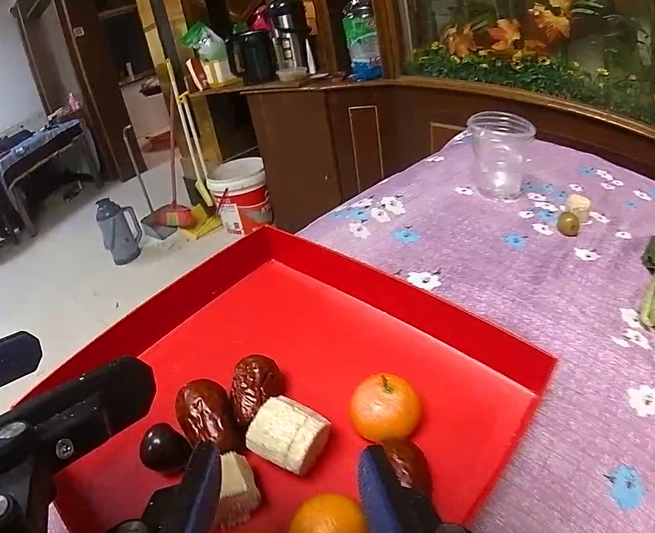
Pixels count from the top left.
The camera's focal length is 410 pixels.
How much extra distance from the camera does the plastic cup at (501, 163) have compared with the dark round fruit at (163, 449)? Answer in a sentence.
The range offset of the plastic cup at (501, 163) beyond the dark round fruit at (163, 449) is 0.23 m.

depth of the spot at pixel (290, 141)
Answer in a sentence.
Seen from the camera, the spot at pixel (290, 141) lies at a depth of 1.59 m.

So how far away from us is the green fruit at (567, 221) in this picture? Answer in a sentence.
The range from the camera to the green fruit at (567, 221) is 0.35 m.

What is the distance between the camera and the spot at pixel (53, 364)? Answer in a sentence.
The distance from the camera to the spot at pixel (53, 364) comes out to 1.41 m.

does the spot at pixel (320, 429) sit closer to the lens than the red tray at (358, 316) does
Yes or no?
Yes.

At what distance from the camera does the spot at pixel (260, 36) appear? Answer in a sentence.
The camera is separated from the spot at pixel (260, 36) by 1.44 m.

